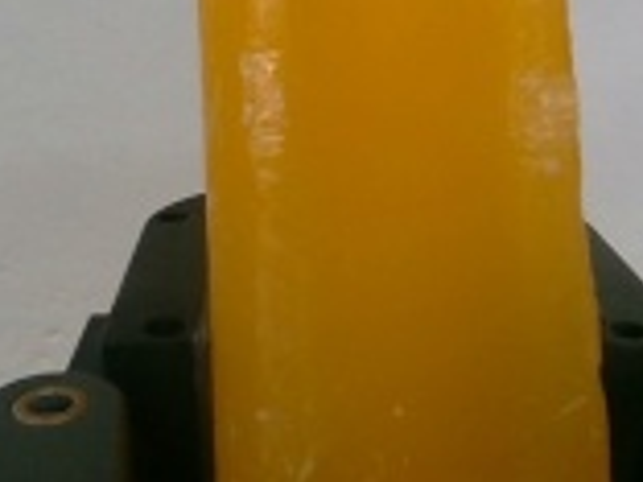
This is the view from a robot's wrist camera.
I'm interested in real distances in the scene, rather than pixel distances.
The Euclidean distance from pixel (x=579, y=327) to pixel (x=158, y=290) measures 4 cm.
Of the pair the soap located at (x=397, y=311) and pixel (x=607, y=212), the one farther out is pixel (x=607, y=212).
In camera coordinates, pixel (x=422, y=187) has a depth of 8 cm.
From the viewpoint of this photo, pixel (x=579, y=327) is 8 cm away.
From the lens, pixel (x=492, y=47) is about 8 cm away.
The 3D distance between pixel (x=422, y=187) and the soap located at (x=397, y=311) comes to 1 cm.
